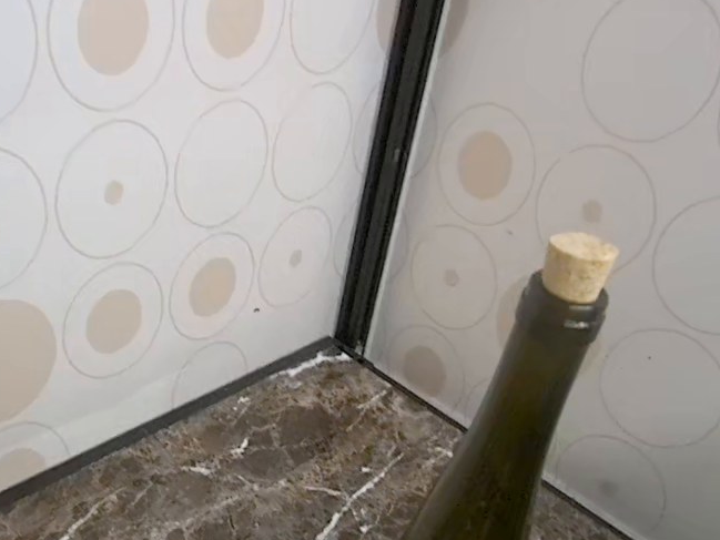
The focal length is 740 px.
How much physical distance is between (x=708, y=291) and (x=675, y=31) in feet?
0.614

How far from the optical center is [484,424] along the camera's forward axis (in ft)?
0.994

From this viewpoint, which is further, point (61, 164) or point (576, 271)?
point (61, 164)

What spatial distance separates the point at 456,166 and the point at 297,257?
17.5 cm

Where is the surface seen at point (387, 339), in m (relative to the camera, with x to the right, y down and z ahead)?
(0.027, 0.081, 0.890)

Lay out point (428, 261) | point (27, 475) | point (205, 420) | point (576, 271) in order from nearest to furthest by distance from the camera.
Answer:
point (576, 271) → point (27, 475) → point (205, 420) → point (428, 261)

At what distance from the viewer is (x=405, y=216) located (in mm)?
842

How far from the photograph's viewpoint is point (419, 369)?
2.847ft

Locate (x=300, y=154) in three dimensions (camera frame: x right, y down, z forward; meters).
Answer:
(-0.063, -0.097, 0.739)

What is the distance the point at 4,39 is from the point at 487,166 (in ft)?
1.482

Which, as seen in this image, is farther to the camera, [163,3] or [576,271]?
[163,3]

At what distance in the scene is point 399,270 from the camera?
862 mm

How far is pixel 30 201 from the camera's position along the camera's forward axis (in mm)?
531

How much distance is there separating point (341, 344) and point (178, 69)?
0.367 metres

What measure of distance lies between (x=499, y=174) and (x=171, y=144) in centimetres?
31.7

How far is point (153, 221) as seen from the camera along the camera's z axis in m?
0.628

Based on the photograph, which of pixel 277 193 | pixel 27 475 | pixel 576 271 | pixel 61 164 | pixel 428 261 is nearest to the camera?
pixel 576 271

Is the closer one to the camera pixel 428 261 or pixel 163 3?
pixel 163 3

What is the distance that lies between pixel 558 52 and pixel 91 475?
0.519 metres

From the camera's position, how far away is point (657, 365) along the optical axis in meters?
0.700

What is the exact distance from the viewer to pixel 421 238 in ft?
2.740

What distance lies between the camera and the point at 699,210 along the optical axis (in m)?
0.659

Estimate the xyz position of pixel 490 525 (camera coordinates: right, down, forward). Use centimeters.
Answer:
(5.3, 10.0, 30.8)
